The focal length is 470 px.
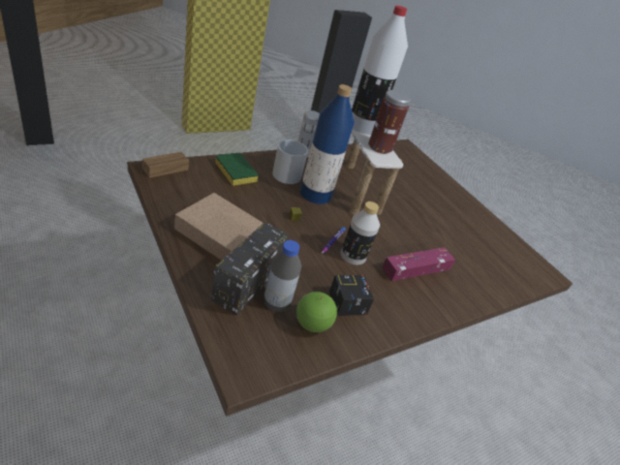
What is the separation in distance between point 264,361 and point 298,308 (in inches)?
4.67

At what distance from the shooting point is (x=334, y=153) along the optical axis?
1.151 metres

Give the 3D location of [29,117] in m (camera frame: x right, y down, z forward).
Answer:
(-1.357, -0.555, 2.251)

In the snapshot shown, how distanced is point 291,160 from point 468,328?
1.248 metres

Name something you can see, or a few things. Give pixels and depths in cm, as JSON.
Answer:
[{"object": "box", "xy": [418, 263], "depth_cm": 109.1}, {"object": "sponge", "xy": [236, 169], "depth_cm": 124.8}, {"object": "bottle", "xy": [283, 278], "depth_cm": 87.6}]

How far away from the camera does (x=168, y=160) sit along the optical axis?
3.929ft

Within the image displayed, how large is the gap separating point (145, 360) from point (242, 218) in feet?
2.653

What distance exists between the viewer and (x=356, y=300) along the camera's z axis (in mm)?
941

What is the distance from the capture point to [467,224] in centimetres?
133.4

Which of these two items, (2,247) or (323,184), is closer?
(323,184)

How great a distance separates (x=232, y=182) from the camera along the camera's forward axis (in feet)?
4.011

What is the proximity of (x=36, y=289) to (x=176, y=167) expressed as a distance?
90.7 centimetres

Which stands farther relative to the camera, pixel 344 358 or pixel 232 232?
pixel 232 232

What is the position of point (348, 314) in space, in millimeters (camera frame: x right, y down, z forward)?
(79, 170, 966)

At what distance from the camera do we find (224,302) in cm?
90.4

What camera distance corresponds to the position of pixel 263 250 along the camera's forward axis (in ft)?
3.011

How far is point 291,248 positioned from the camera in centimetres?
85.5
